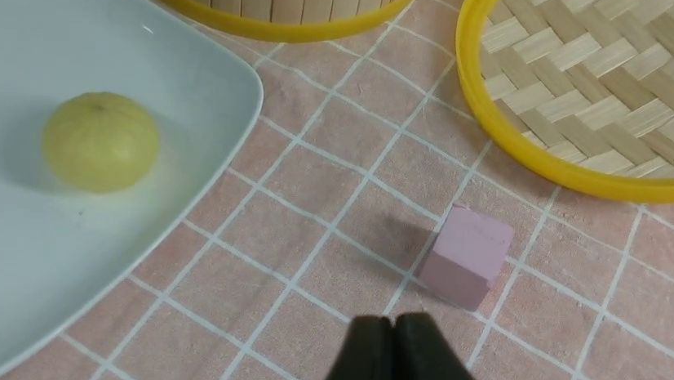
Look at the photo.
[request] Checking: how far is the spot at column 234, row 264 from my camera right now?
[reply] The camera is 384 millimetres from the spot at column 234, row 264.
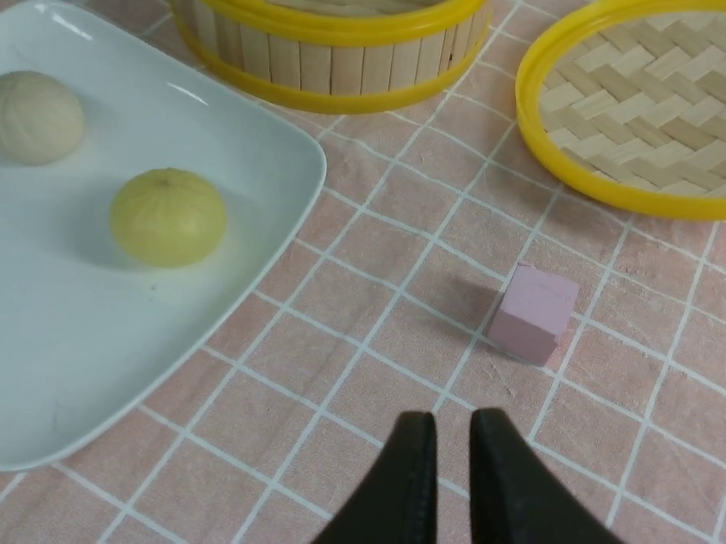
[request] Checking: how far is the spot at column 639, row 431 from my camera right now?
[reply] The camera is 341 millimetres from the spot at column 639, row 431.
